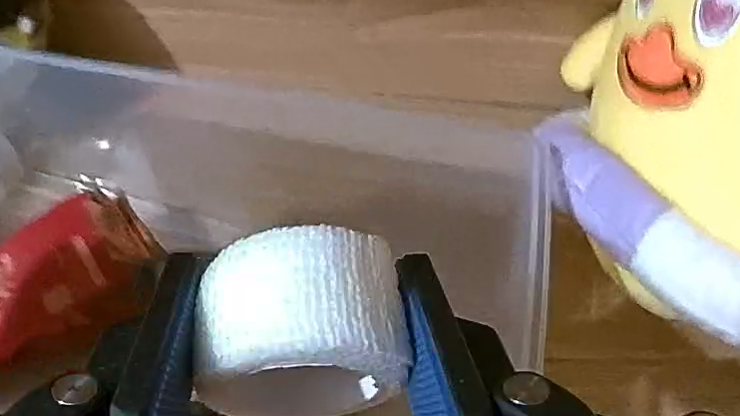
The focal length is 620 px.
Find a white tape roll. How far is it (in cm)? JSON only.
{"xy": [301, 334], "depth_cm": 9.1}
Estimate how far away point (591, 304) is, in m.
0.223
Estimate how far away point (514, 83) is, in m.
0.316
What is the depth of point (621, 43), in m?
0.206
